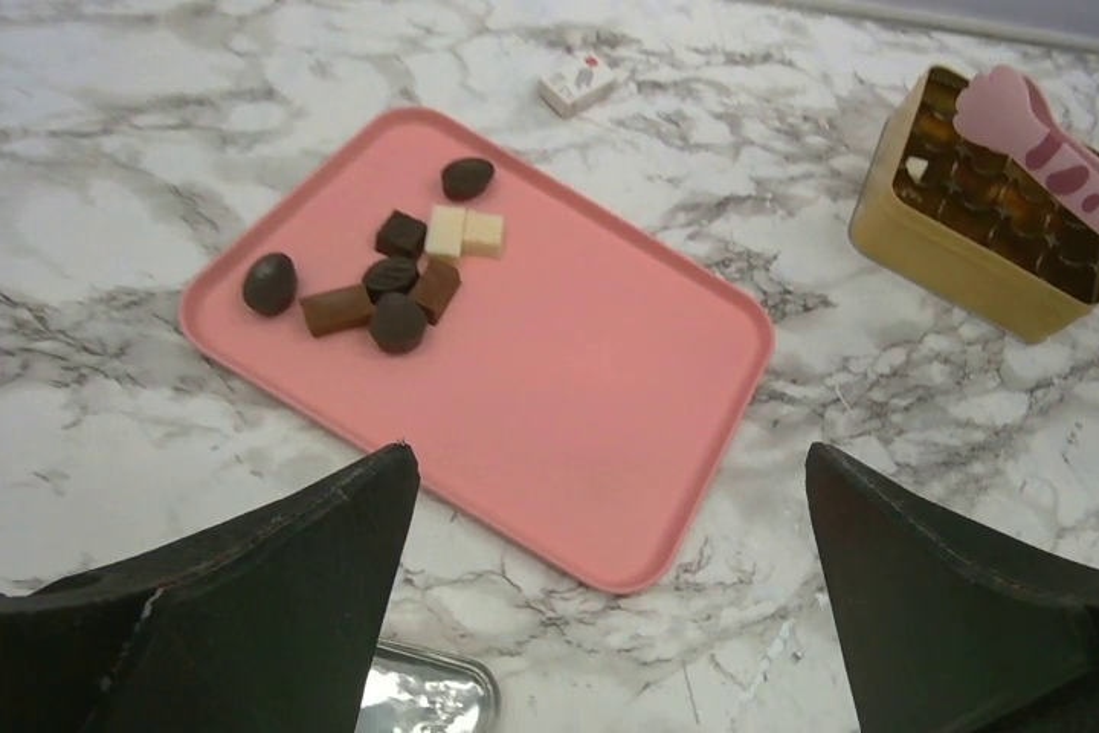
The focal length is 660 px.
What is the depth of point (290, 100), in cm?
44.2
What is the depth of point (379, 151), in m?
0.439
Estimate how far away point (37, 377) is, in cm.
33.3
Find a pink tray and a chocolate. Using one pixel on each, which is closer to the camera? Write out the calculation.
Pink tray: pixel (565, 400), depth ≈ 39.8 cm
Chocolate: pixel (269, 289), depth ≈ 36.1 cm
Comparison: 36.1 < 39.8
Closer: chocolate
